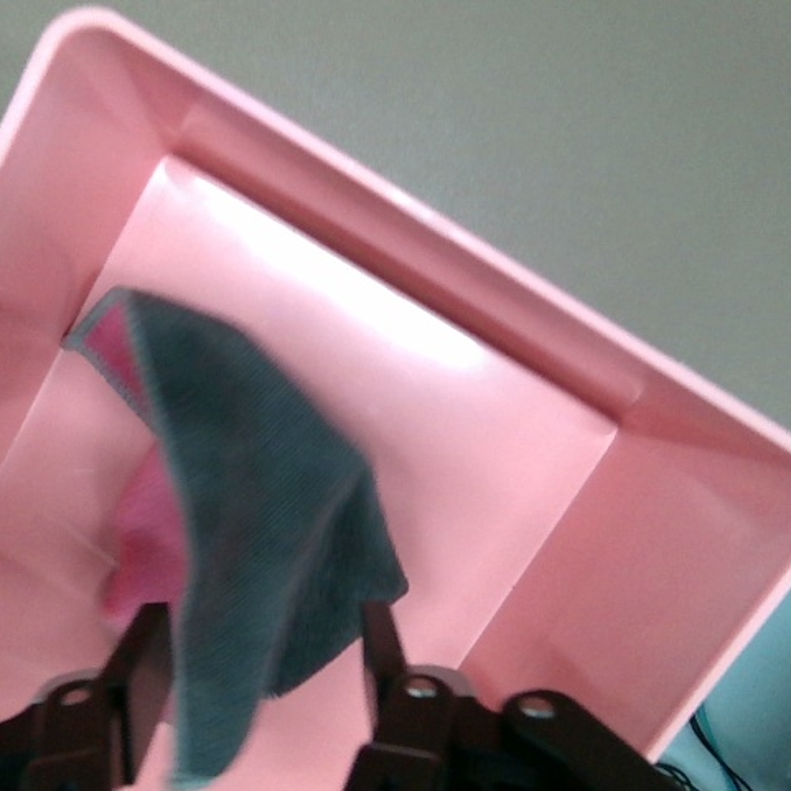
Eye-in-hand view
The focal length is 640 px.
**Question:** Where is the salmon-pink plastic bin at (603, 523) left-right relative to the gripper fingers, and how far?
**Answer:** right 13.1 cm

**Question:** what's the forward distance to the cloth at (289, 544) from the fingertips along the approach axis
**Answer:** 6.4 cm

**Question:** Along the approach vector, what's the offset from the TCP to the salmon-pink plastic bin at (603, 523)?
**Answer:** 9.2 cm

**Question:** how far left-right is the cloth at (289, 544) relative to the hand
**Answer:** right 0.4 cm

